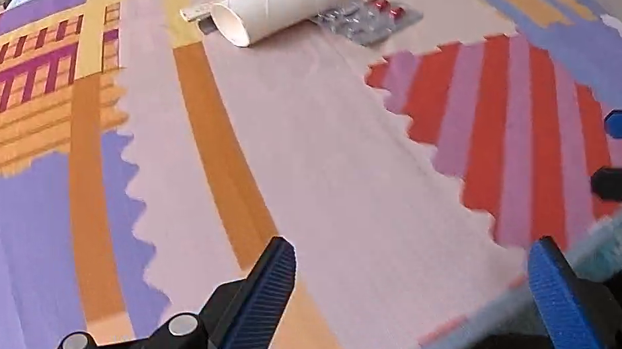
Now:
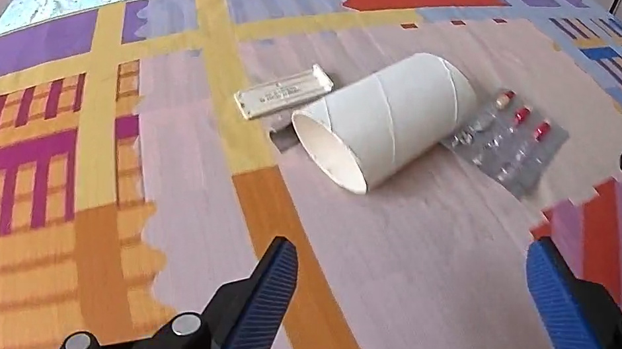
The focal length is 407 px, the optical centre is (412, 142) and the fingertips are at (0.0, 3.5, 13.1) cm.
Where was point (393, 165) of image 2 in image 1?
[268, 28]
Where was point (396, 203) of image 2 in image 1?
[270, 52]
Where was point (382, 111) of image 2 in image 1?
out of view
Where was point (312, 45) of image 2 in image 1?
out of view
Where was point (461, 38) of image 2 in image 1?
out of view
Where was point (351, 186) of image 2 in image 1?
[241, 43]
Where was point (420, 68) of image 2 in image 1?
out of view
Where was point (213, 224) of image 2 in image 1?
[157, 71]
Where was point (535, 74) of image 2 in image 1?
out of view
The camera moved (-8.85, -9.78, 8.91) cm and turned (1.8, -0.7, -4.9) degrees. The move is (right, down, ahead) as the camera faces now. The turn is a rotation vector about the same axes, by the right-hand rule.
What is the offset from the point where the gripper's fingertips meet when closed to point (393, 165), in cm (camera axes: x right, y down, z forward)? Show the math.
In image 1: (268, 28)
Lens distortion: too large to triangulate
Depth by eye ≈ 19.9 cm
Right of the camera = (x − centre x) × depth / focal length = (393 − 412) × 19.9 / 407 = -0.9 cm
Down from the camera = (y − centre y) × depth / focal length = (165 − 142) × 19.9 / 407 = 1.1 cm
Offset = (right, down, depth) − fingertips = (-0.9, 1.1, 19.9) − (0.0, 3.5, 13.1) = (-0.9, -2.4, 6.8) cm
Between the fingers? no
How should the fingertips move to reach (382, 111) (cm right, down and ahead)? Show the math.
In image 1: out of view, so can't triangulate
Depth by eye ≈ 20.3 cm
Right of the camera = (x − centre x) × depth / focal length = (382 − 412) × 20.3 / 407 = -1.5 cm
Down from the camera = (y − centre y) × depth / focal length = (111 − 142) × 20.3 / 407 = -1.5 cm
Offset = (right, down, depth) − fingertips = (-1.5, -1.5, 20.3) − (0.0, 3.5, 13.1) = (-1.5, -5.0, 7.2) cm
Between the fingers? no
